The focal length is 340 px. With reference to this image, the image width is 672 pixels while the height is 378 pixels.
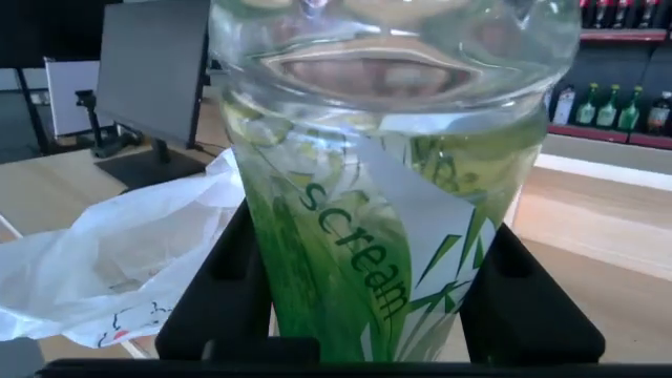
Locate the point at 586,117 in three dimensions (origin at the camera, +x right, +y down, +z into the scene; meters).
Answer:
(1.256, -0.356, 1.686)

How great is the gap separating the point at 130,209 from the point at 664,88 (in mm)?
2261

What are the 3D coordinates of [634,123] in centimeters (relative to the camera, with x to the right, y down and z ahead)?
(139.0, -30.2, 156.3)

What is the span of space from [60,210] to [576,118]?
2.10 meters

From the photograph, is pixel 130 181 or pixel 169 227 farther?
pixel 130 181

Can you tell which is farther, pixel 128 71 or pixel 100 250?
pixel 128 71

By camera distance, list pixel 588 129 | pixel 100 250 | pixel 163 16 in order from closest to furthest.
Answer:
pixel 100 250, pixel 163 16, pixel 588 129

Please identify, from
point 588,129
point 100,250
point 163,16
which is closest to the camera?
point 100,250

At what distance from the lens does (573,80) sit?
6.146 ft

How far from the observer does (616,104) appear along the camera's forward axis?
5.339ft

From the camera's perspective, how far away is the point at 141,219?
42.5 centimetres

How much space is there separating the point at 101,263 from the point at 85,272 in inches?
0.67

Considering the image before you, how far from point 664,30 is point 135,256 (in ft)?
6.75

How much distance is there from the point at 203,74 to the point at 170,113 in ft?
0.37

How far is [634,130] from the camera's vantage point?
1581 mm

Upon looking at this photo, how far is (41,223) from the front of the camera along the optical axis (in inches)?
20.60

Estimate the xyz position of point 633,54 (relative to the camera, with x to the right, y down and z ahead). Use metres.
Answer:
(1.476, -0.664, 1.667)

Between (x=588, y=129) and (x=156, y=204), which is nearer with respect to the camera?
(x=156, y=204)

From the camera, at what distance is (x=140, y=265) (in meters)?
0.40

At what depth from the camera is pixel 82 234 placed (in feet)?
1.24

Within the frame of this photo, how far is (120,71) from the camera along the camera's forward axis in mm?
752

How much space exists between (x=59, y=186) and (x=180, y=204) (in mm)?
402

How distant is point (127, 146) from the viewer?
3.185 ft
